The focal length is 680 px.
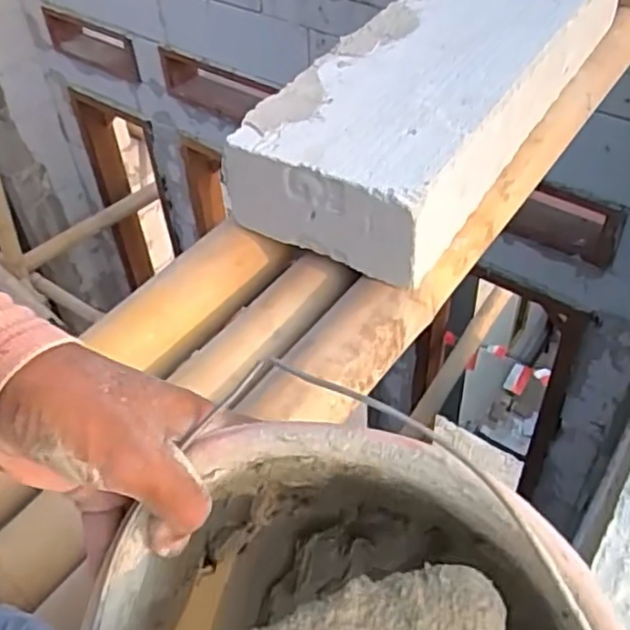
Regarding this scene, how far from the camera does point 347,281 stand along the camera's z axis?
0.614 meters

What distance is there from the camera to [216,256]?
2.103ft

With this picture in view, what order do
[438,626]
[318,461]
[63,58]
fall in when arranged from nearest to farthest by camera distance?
[438,626], [318,461], [63,58]

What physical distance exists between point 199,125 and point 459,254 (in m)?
1.784

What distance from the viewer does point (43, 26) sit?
7.909ft

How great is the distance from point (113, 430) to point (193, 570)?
4.16 inches

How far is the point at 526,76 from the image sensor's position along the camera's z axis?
64.0cm

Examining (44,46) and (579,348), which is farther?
(44,46)

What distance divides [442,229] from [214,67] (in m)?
1.619

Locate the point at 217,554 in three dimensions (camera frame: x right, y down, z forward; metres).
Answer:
(-0.050, 0.121, 0.355)

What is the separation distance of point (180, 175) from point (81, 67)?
0.548 meters

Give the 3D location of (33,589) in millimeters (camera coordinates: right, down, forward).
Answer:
(-184, 178, 458)

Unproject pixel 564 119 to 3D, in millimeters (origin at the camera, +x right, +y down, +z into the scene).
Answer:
(285, -224, 761)

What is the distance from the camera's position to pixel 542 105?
28.41 inches

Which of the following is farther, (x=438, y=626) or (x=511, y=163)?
(x=511, y=163)

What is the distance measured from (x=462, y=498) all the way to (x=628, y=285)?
1.375 metres

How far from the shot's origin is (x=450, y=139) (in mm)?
561

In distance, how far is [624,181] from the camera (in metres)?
1.367

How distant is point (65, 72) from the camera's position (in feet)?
8.233

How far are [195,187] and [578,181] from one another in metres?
1.462

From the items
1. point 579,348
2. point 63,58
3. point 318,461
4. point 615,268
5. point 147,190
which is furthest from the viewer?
point 147,190

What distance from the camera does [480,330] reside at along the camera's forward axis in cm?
212.2

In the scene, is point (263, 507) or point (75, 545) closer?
point (263, 507)
